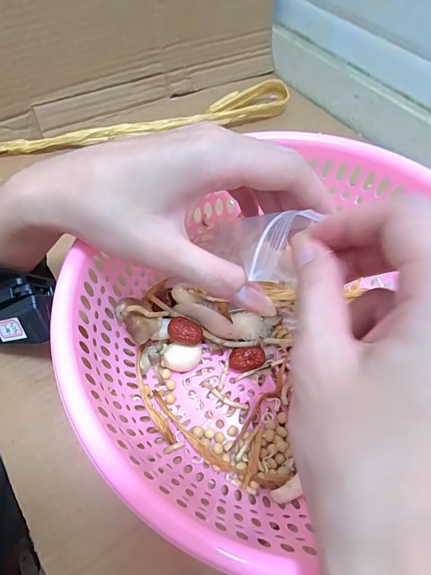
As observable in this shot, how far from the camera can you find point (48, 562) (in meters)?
0.176

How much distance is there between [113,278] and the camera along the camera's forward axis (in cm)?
23.6

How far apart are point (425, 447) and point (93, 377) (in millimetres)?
151

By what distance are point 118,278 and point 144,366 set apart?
0.066 metres

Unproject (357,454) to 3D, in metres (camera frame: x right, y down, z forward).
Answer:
(0.042, 0.050, 0.101)

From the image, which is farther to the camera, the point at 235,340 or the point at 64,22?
the point at 64,22

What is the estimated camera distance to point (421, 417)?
96 mm

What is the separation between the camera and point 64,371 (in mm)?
165

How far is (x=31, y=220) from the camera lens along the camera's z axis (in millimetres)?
182

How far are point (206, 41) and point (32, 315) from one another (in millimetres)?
409

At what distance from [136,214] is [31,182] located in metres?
0.058

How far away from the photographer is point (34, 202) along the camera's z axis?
0.589ft

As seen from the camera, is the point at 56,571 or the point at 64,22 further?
the point at 64,22

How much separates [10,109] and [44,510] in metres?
0.380

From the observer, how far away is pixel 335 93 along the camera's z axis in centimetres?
45.9

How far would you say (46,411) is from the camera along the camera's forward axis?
0.738 ft

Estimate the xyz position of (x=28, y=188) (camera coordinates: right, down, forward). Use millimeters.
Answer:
(-97, -50, 179)

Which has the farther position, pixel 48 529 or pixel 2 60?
pixel 2 60

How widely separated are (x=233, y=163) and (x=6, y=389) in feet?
0.702

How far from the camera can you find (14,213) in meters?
0.182

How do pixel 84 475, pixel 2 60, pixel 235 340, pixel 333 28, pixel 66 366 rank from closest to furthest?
1. pixel 66 366
2. pixel 84 475
3. pixel 235 340
4. pixel 2 60
5. pixel 333 28

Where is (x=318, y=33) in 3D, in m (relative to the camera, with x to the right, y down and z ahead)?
(0.119, -0.297, 0.473)

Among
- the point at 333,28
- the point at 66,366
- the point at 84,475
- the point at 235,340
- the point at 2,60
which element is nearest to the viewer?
the point at 66,366
